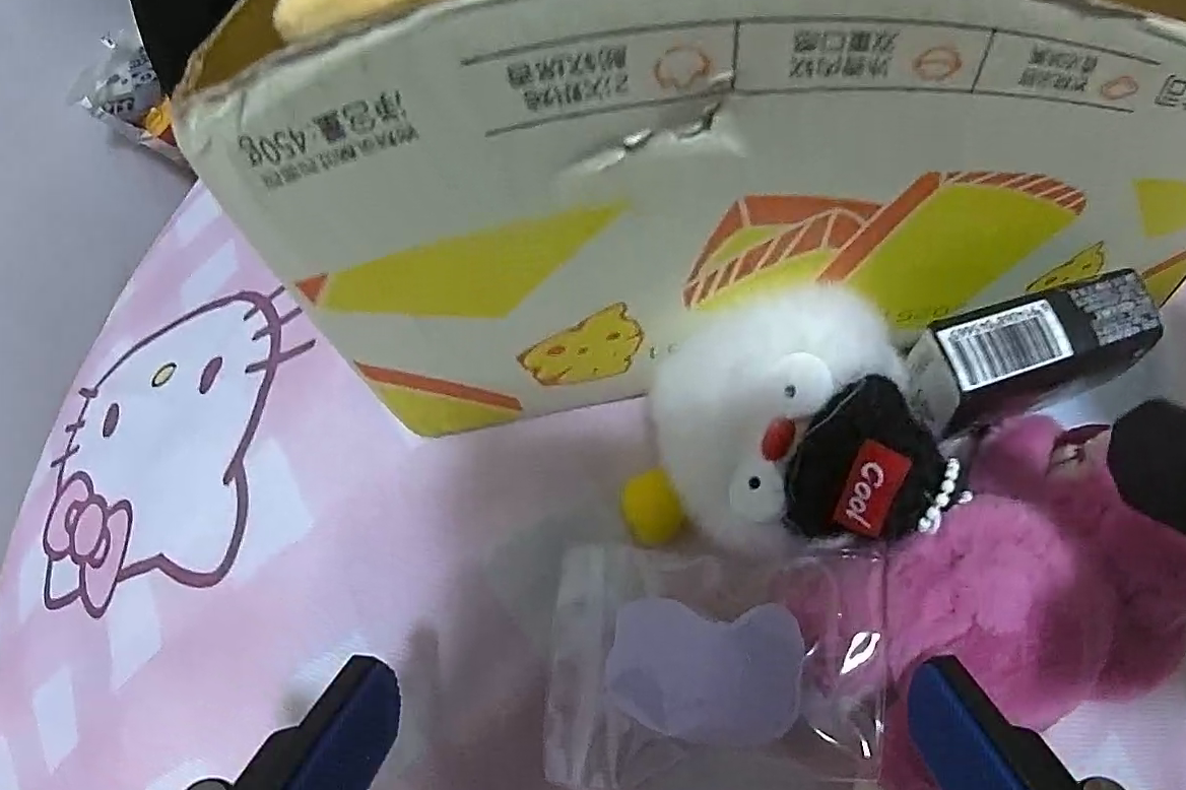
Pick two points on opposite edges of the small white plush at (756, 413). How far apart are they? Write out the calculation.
Real size ≈ 5.9 cm
Edges: (688, 516), (841, 286)
Apparent size = sqrt((841 - 688)^2 + (516 - 286)^2) = 276 px
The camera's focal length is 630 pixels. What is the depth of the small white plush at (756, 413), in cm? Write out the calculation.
Distance = focal length * real size / apparent size = 630 * 5.9 / 276 = 13.5 cm
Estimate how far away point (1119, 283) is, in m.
0.112
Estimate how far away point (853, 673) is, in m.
0.119
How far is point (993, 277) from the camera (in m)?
0.129
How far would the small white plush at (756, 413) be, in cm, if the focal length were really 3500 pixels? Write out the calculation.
Distance = focal length * real size / apparent size = 3500 * 5.9 / 276 = 74.8 cm
